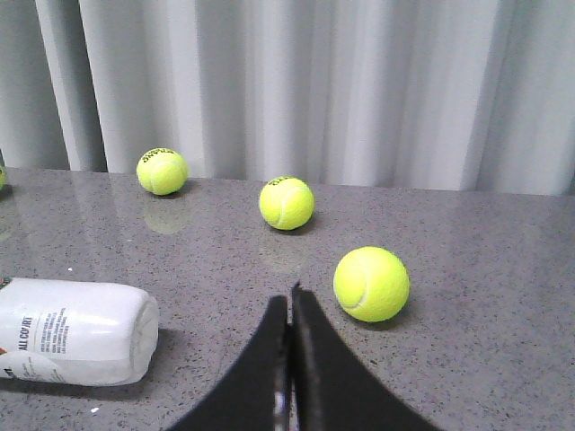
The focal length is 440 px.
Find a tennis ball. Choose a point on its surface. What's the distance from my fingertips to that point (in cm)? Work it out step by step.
Where the fingertips would meet: at (296, 326), depth ≈ 11.7 cm
Tennis ball: at (370, 278), depth ≈ 37.4 cm
Ahead = object depth - fingertip depth = 37.4 - 11.7 = 25.7 cm
Right of the fingertips ≈ 7.0 cm
Down from the fingertips ≈ 3.0 cm
Total distance = √(ahead² + right² + down²) = √(25.7² + 7.0² + 3.0²) = 26.8 cm
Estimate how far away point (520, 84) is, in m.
0.63
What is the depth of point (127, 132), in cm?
69.6
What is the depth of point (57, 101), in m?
0.68
